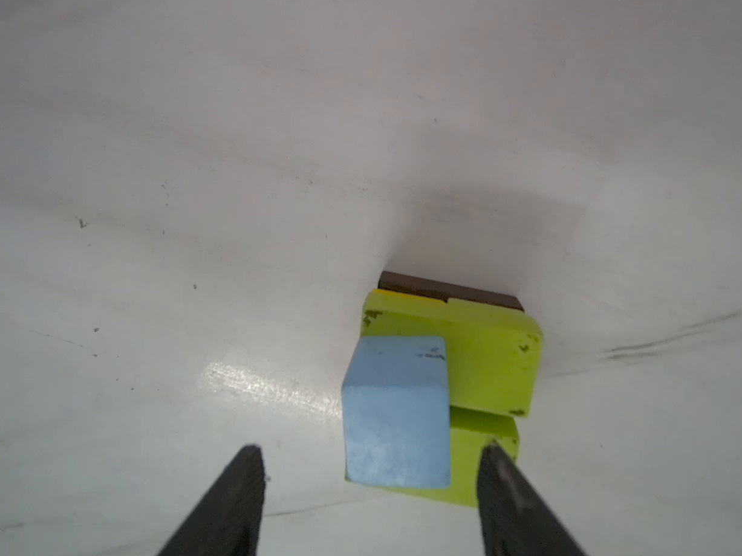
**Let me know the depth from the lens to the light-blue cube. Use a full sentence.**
Measured from the camera, the light-blue cube is 0.109 meters away.

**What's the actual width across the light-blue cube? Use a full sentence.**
From the image, the width of the light-blue cube is estimated at 0.029 meters.

